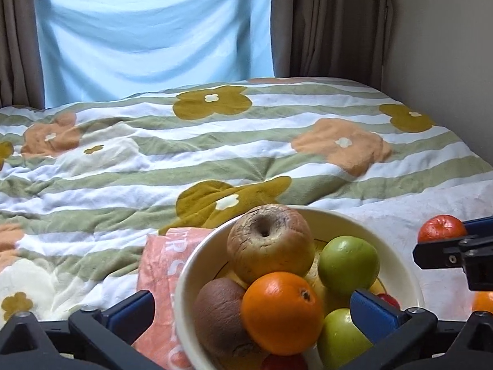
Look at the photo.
Prompt: How much jaw opening does the glossy round orange require?
A: 5.1 centimeters
B: 10.6 centimeters
Response: A: 5.1 centimeters

Prompt: Who's farther from the camera here, the striped flower-print quilt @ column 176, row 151 or the glossy round orange?
A: the striped flower-print quilt
B: the glossy round orange
Response: A: the striped flower-print quilt

Prompt: How far into the scene is the pale blue fabric sheet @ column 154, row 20, counting from the camera?
A: 50.3 centimeters
B: 23.1 centimeters
C: 109.9 centimeters
D: 240.1 centimeters
Response: C: 109.9 centimeters

